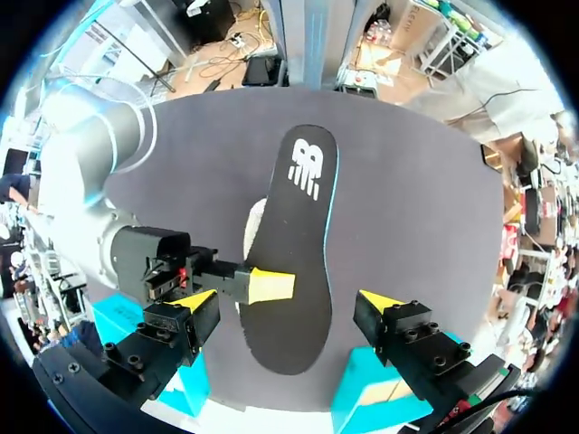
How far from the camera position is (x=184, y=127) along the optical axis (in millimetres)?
417

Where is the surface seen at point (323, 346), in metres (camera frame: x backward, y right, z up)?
(-0.155, 0.034, -0.122)

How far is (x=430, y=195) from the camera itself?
0.38 m

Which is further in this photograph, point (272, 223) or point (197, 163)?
point (197, 163)

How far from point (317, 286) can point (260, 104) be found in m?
0.43

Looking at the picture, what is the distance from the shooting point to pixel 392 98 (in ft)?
3.61

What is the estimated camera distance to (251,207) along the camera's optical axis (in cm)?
40.7

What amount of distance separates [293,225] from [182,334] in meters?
0.12

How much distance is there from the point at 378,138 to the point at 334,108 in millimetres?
129

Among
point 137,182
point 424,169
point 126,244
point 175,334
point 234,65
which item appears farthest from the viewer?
point 234,65

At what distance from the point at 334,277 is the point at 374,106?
43.0 cm

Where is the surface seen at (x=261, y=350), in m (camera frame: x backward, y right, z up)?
(-0.162, -0.028, -0.132)

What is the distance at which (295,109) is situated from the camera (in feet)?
1.31

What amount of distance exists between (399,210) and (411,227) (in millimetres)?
53

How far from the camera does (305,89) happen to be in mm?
397

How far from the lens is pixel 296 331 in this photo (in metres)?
0.16

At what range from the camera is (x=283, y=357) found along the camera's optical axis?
0.521 feet

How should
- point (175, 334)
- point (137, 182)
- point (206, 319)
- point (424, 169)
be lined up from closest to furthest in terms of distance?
point (175, 334), point (206, 319), point (424, 169), point (137, 182)

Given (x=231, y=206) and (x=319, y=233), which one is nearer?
(x=319, y=233)

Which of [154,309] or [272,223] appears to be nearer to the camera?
[154,309]

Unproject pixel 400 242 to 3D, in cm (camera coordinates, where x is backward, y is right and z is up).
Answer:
(-38.7, 25.9, -5.0)

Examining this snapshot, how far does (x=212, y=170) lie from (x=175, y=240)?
0.30 meters

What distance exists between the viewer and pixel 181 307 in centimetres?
7.3
